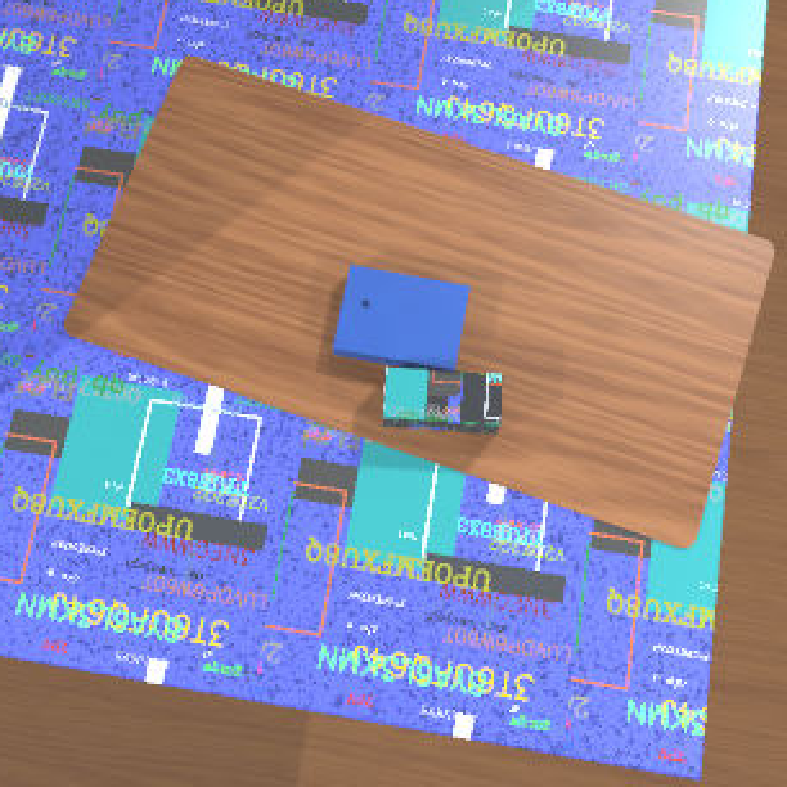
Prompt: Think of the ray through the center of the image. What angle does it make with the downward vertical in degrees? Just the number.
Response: 14

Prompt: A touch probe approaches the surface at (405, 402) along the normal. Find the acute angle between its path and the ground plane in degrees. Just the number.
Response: 90

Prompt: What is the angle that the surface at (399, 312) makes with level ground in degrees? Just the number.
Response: 0

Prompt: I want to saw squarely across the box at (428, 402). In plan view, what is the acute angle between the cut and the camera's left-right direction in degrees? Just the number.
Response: 90

